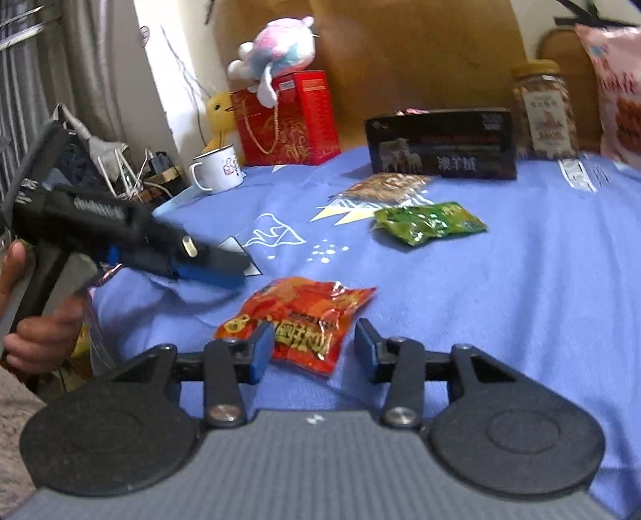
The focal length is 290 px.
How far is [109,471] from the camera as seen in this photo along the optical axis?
0.105 ft

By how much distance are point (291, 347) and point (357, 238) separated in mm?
138

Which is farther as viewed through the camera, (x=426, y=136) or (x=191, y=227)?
(x=191, y=227)

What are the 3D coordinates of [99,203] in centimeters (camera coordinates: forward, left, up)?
(12.8, 11.4, 2.8)

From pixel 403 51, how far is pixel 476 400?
604mm

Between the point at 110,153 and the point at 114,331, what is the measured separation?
829 mm

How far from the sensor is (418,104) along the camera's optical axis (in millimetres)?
510

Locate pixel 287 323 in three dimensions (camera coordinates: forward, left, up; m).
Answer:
(0.152, 0.013, -0.035)

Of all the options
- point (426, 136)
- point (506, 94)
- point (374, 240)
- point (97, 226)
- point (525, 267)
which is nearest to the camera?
point (97, 226)

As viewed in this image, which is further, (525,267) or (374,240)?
(374,240)

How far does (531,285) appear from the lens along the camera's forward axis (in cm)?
14.7

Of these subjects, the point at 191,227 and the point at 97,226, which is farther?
the point at 191,227

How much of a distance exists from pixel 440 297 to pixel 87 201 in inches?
8.35

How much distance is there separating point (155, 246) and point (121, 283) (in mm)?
229

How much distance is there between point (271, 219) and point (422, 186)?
183 mm

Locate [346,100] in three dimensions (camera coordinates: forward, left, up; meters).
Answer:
(0.592, -0.076, 0.343)

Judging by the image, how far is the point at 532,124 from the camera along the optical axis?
32.0 centimetres

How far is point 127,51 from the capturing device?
2.344ft

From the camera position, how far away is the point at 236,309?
216mm

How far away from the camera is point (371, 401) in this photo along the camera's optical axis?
121mm

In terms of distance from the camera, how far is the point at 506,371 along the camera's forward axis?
67 mm

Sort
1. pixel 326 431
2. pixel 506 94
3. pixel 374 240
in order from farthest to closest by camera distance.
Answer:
pixel 506 94, pixel 374 240, pixel 326 431

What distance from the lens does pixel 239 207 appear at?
1.444ft
